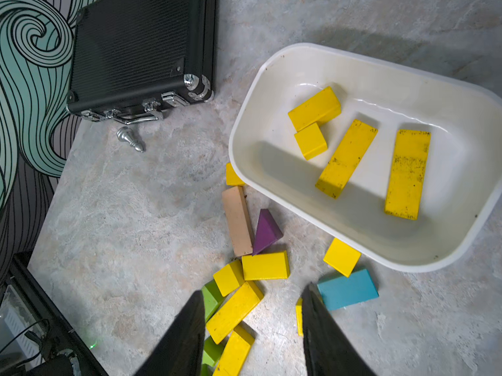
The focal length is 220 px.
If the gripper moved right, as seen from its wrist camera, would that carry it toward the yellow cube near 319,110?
yes
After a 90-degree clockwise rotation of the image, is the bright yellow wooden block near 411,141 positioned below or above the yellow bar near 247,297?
below
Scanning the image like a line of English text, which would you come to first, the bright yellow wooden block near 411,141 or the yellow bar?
the yellow bar
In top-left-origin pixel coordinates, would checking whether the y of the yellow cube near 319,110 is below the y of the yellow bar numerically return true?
yes
